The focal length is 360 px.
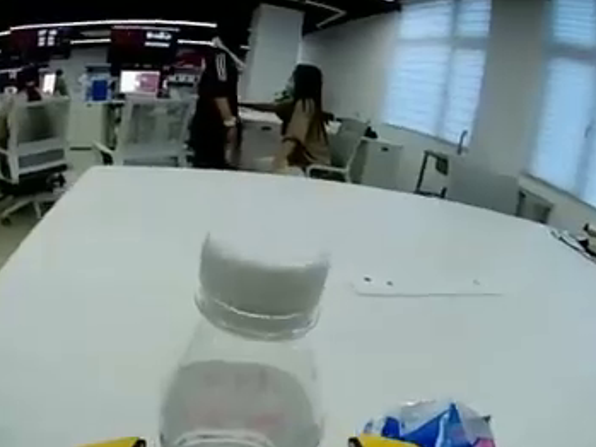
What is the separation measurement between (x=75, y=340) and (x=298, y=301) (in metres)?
0.267

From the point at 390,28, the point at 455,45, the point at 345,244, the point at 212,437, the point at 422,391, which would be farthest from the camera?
the point at 390,28

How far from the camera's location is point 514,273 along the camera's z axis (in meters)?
0.656

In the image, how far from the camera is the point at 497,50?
2.757 meters

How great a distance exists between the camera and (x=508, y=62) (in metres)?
2.659

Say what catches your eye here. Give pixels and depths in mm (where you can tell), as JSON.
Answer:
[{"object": "clear water bottle", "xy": [241, 406]}, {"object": "white table", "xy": [120, 268], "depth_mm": 381}, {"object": "thin flat strip", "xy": [426, 287], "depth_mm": 493}]

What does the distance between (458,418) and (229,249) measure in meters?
0.212

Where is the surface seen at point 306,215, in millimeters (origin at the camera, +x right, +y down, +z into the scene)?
(16, -15, 691)

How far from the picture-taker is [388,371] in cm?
30.7

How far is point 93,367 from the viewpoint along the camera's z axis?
0.231m

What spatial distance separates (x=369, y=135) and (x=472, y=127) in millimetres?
1032

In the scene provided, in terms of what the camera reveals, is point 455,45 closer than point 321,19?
Yes

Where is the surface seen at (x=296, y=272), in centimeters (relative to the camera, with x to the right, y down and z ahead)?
(0.0, 1.1, 8.1)

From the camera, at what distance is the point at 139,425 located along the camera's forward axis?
0.195m

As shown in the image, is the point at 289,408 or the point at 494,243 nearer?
the point at 289,408

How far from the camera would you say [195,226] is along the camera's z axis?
21.39 inches

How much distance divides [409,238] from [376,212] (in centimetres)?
14.6

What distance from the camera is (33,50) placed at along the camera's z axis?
2320mm
